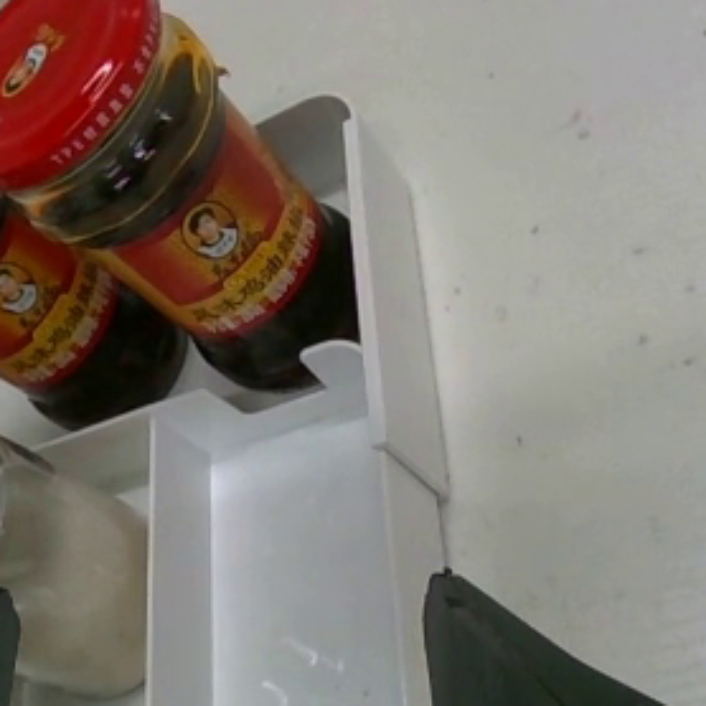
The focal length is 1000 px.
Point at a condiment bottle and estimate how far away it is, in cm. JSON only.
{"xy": [90, 110], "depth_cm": 22.8}
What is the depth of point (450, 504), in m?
0.29
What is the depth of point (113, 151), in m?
0.24
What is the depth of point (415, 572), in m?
0.26
